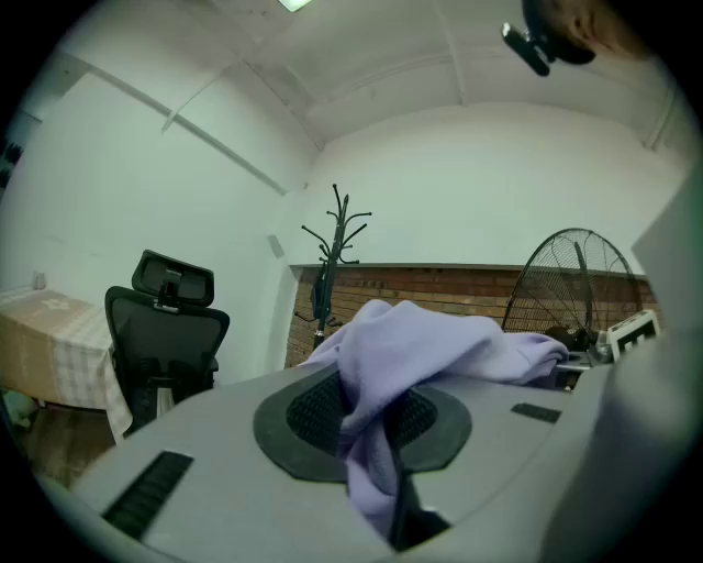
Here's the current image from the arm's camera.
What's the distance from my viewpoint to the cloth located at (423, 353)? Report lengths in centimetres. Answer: About 8.5 cm from the camera.
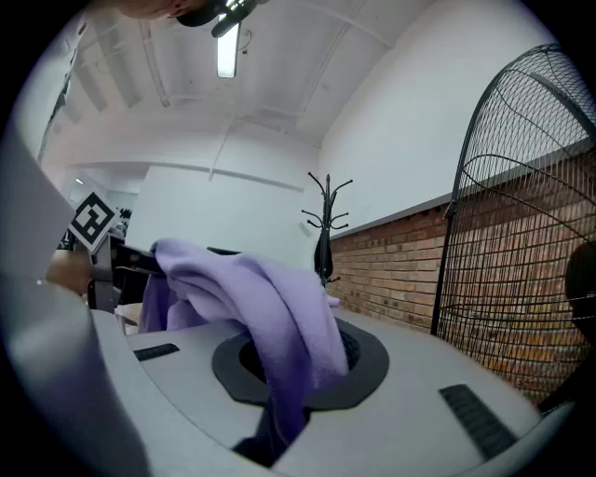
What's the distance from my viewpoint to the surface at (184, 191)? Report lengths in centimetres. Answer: About 136.8 cm from the camera.
